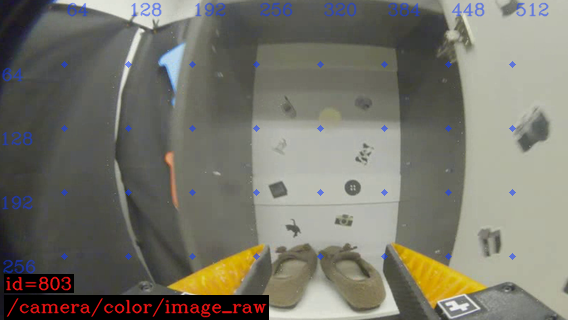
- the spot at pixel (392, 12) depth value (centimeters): 29.5
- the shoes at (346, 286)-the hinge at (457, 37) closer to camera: hinge
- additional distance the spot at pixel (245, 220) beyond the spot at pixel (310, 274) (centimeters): 8.8
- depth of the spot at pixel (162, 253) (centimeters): 76.5
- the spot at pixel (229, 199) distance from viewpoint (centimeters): 39.1
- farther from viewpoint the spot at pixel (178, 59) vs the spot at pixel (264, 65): spot at pixel (178, 59)
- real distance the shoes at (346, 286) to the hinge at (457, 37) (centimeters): 46.8
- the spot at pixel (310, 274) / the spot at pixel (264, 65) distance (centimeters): 56.0
